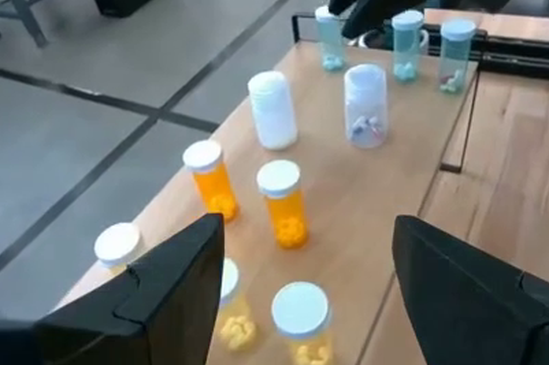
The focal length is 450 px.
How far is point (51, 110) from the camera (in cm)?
248.5
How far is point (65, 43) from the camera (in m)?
3.113
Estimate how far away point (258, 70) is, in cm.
243.7
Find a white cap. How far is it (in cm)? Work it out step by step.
Pixel: (299, 305)
Edges: (272, 317), (328, 303)
Size in pixels = √((328 − 272)² + (317 − 303)²) = 58 px
True size ≈ 2.6 cm
Distance from the camera = focal length × true size / size in pixels = 450 × 2.6 / 58 = 20.2 cm
